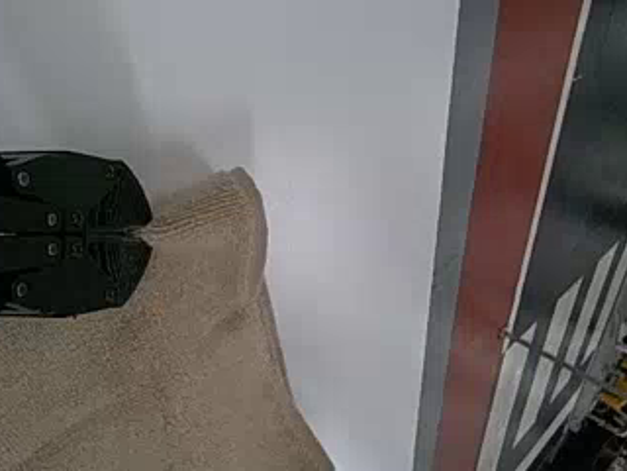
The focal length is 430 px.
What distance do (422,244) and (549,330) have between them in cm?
436.5

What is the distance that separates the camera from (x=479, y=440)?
3.810 meters

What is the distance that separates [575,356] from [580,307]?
3.240ft

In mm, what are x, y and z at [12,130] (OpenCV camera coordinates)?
(-124, -43, 168)

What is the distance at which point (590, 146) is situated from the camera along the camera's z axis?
3.105 m

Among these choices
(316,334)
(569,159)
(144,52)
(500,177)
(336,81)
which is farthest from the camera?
(569,159)

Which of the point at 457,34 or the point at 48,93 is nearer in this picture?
the point at 48,93

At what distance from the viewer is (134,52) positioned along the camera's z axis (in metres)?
0.188

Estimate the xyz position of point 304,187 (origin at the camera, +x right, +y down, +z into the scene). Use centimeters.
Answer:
(-0.6, -3.2, 28.6)

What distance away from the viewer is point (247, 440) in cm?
29.9

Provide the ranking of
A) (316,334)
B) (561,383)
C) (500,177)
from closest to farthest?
(316,334) < (500,177) < (561,383)

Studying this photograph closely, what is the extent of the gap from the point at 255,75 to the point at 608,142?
3.920 meters

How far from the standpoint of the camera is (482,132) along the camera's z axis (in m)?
2.038

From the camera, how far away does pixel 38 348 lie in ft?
0.615

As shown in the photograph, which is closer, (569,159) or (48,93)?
(48,93)

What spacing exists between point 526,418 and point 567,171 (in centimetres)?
302.4

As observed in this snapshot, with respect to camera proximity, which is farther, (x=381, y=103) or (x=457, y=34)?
(x=457, y=34)

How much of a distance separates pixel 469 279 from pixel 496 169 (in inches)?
25.85

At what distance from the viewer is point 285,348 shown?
0.332m

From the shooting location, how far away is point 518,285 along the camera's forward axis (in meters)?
3.101

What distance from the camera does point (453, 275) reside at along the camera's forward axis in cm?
237.1

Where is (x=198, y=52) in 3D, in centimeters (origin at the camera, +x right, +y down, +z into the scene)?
(-5.7, -9.1, 20.7)

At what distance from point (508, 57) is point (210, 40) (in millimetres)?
2112
